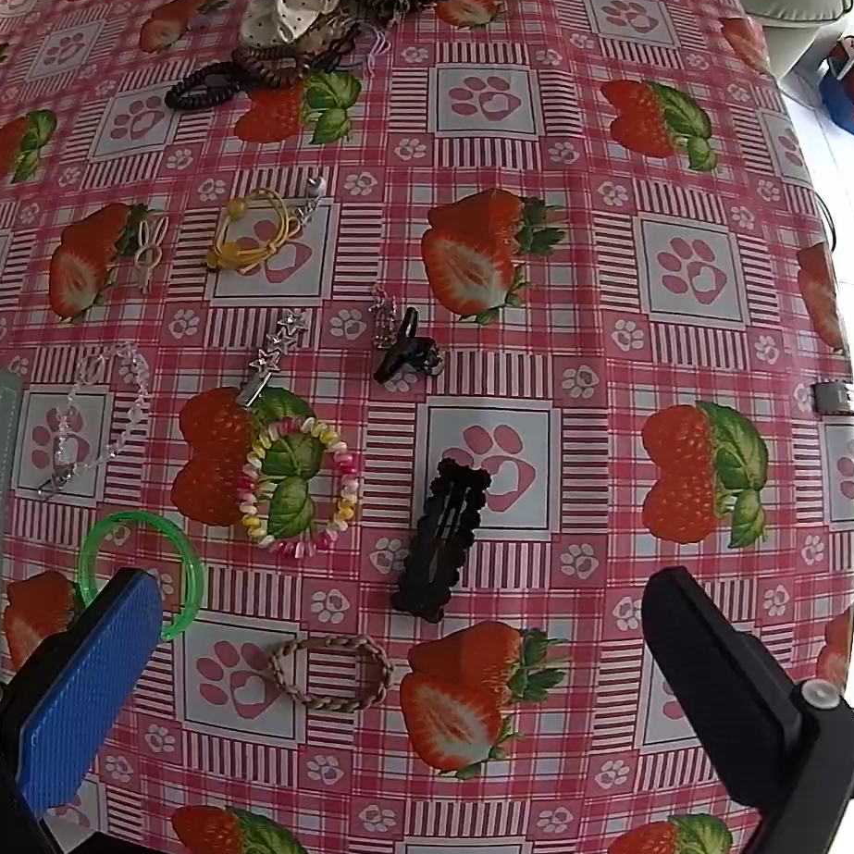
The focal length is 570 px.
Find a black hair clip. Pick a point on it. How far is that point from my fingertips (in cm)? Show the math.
Where the fingertips would meet: at (405, 568), depth ≈ 12.9 cm
Black hair clip: at (448, 526), depth ≈ 27.7 cm
Ahead = object depth - fingertip depth = 27.7 - 12.9 = 14.8 cm
Right of the fingertips ≈ 2.3 cm
Down from the fingertips ≈ 2.0 cm
Distance = √(ahead² + right² + down²) = √(14.8² + 2.3² + 2.0²) = 15.1 cm
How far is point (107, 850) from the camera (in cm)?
24.7
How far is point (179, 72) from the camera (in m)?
0.363
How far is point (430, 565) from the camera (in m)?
0.274
